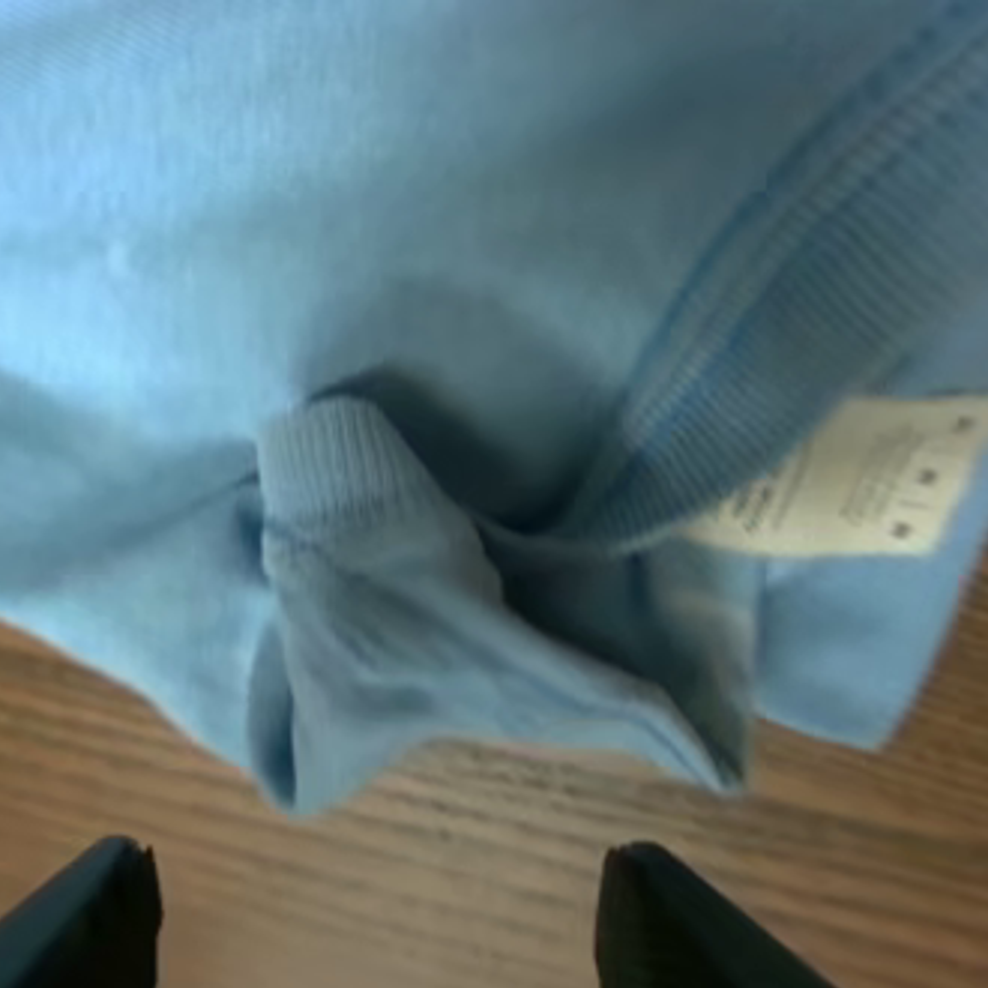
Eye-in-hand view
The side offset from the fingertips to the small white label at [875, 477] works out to 7 cm to the right.
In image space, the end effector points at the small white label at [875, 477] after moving up.
